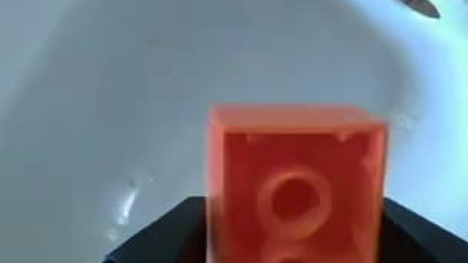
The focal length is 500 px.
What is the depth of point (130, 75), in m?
0.184
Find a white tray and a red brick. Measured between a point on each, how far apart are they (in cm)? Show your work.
White tray: pixel (217, 39), depth ≈ 18.3 cm
Red brick: pixel (292, 259), depth ≈ 8.7 cm
Offset in the image plane ≈ 6.0 cm
Depth offset = 18.3 − 8.7 = 9.6 cm
Distance = √(offset in the image plane² + depth offset²) = √(6.0² + 9.6²) = 11.3 cm
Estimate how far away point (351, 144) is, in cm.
8.3
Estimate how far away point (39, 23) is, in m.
0.177
